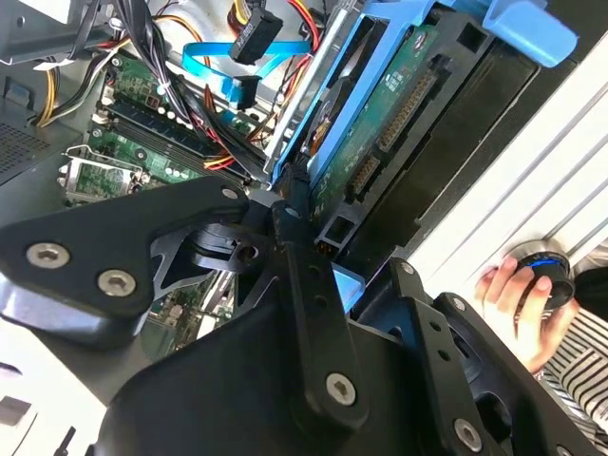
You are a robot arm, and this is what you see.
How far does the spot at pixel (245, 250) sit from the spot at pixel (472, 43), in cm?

7.9cm

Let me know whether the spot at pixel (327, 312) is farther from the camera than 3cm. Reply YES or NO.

YES

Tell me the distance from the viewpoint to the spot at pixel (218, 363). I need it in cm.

6.5cm

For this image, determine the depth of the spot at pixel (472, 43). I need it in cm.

9.2cm

